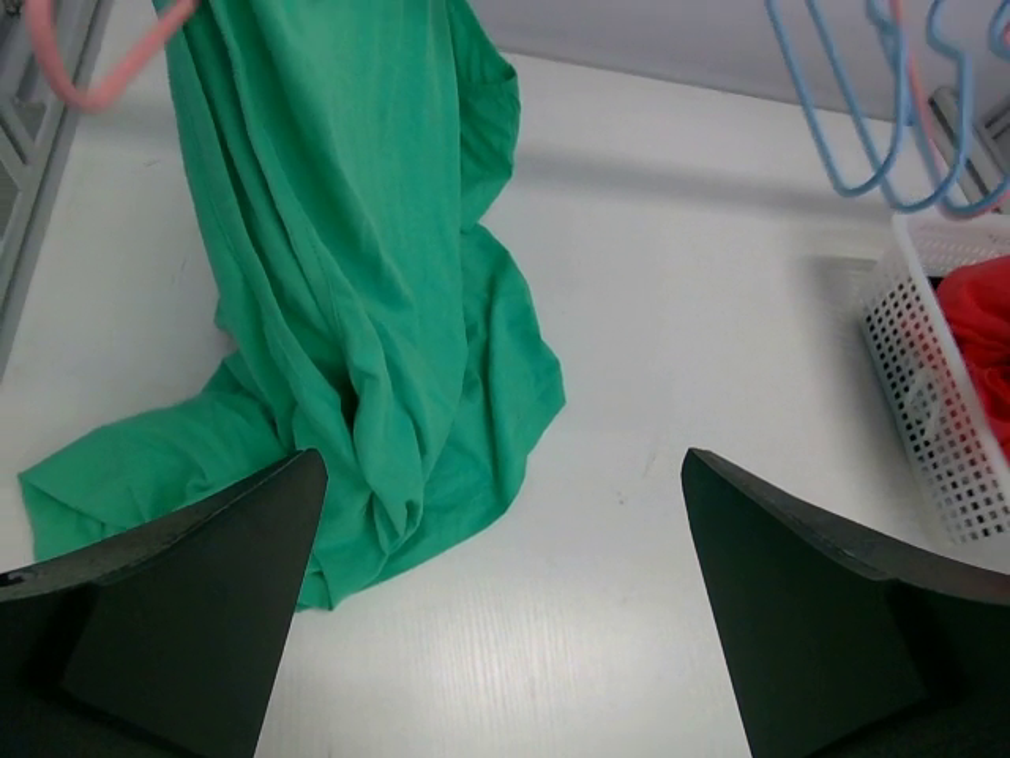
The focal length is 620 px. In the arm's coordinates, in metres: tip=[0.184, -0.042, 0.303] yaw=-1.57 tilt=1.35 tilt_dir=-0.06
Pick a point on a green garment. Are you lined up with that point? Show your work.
Green garment: pixel (412, 90)
Going straight down, the gripper lands at: (402, 604)
Error right in the image ≈ -0.028 m
Error up in the image ≈ 0.286 m
Image right, in the arm's axes = (cos(yaw), sin(yaw)) = (cos(-1.57), sin(-1.57)) = (0.001, -1.000)
Image up, in the arm's axes = (-sin(yaw), cos(yaw)) = (1.000, 0.001)
Move = error right × image right + error up × image up = -0.028 × (0.001, -1.000) + 0.286 × (1.000, 0.001) = (0.286, 0.028) m
Goal = tip + move = (0.184, -0.042) + (0.286, 0.028) = (0.470, -0.014) m
Distance to move = √(0.286² + 0.028²) = 0.287 m
Lined up (within 0.02 m)? 0.287 ≥ 0.02, so no
